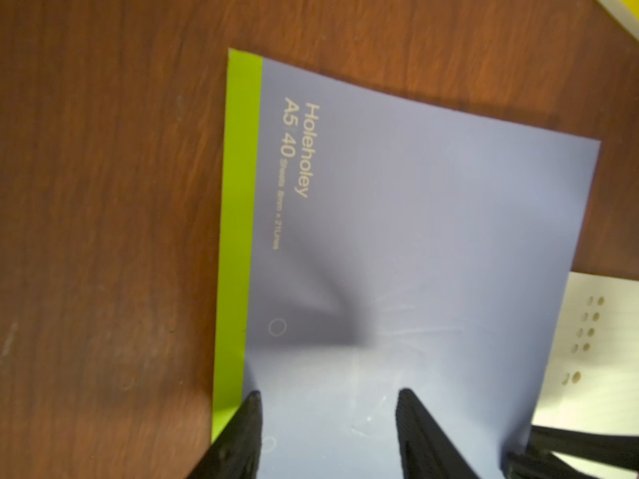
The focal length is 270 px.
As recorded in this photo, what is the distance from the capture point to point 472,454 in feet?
0.457

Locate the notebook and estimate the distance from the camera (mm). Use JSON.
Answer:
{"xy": [412, 207], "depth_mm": 108}

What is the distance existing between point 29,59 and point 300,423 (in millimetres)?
138

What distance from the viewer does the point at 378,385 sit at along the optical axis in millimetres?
118

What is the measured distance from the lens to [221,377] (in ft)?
0.329

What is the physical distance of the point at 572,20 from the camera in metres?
0.118

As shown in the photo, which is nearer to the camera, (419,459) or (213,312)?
(419,459)

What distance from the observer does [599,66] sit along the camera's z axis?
128 millimetres

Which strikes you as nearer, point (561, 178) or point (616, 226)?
point (561, 178)

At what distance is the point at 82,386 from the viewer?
90 mm

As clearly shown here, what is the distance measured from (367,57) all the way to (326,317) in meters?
0.092

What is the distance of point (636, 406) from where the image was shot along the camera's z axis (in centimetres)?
19.7

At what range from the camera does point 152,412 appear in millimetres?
97

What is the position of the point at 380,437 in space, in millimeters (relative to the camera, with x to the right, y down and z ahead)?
(29, 88, 123)

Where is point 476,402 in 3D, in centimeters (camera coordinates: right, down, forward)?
(8.3, 8.0, 13.4)

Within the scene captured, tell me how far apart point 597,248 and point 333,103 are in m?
0.178

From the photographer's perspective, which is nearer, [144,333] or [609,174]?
[144,333]

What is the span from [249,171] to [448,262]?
0.090 m
